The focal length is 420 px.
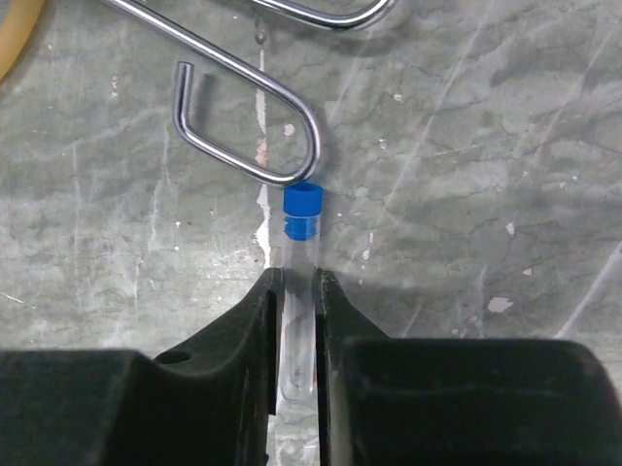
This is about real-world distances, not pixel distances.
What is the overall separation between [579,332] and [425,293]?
0.058 metres

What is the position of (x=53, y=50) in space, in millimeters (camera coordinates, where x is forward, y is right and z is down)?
(136, -83, -59)

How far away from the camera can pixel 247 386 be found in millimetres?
72

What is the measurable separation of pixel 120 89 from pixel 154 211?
0.042m

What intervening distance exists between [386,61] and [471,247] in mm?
68

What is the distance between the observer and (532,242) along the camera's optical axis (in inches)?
5.59

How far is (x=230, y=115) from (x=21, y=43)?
70 mm

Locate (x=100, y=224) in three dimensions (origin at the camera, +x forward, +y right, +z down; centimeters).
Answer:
(15.4, -7.6, -0.3)

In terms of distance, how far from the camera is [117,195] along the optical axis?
15.0 centimetres

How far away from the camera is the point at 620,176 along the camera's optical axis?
0.133 m

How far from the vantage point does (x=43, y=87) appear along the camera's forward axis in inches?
5.52

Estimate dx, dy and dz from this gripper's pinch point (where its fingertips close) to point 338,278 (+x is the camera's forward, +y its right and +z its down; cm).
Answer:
(0.3, 1.3, -0.2)

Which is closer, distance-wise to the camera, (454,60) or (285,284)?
(454,60)

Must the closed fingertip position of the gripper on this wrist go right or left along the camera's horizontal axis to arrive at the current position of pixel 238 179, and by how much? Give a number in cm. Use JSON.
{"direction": "left", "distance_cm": 2.2}

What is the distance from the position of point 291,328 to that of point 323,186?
0.055 m

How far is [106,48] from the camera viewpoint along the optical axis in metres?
0.134

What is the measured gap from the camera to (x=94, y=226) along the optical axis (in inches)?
6.08

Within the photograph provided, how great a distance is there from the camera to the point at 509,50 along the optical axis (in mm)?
124

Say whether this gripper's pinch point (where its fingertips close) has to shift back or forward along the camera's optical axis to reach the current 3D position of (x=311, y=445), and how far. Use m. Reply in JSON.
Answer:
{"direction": "forward", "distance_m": 0.028}

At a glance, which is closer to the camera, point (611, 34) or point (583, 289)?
point (611, 34)

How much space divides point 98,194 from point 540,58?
152mm

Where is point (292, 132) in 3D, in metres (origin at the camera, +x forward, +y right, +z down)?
(0.137, -0.006, -0.033)

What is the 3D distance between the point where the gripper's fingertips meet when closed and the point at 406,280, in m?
0.037

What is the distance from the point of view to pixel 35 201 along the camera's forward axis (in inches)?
6.03

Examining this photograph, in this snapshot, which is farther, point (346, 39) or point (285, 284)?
point (285, 284)
